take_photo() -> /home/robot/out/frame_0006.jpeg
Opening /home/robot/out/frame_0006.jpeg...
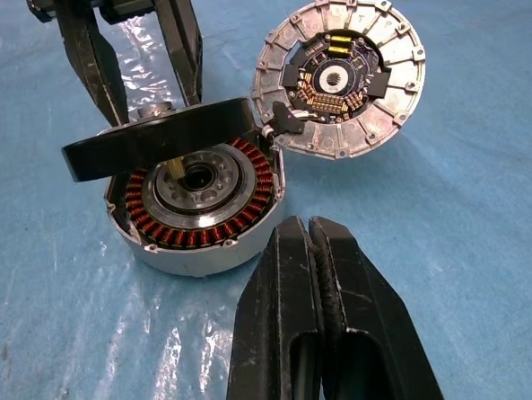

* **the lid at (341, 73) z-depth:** 19.4 cm
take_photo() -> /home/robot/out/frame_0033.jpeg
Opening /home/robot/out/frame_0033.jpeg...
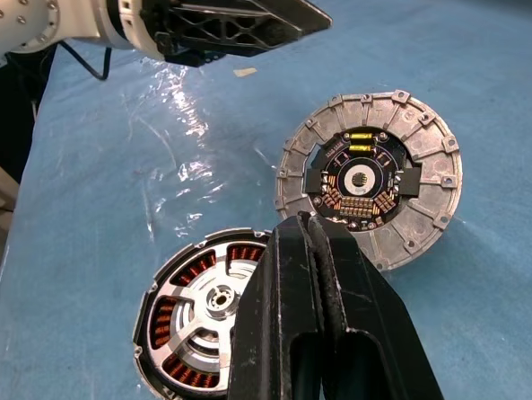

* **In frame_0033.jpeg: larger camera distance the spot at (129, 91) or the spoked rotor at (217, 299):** The spot at (129, 91)
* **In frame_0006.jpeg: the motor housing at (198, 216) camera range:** 17.2 cm
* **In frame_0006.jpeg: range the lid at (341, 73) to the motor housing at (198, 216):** 11.0 cm
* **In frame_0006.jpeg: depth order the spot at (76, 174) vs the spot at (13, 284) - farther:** The spot at (13, 284)
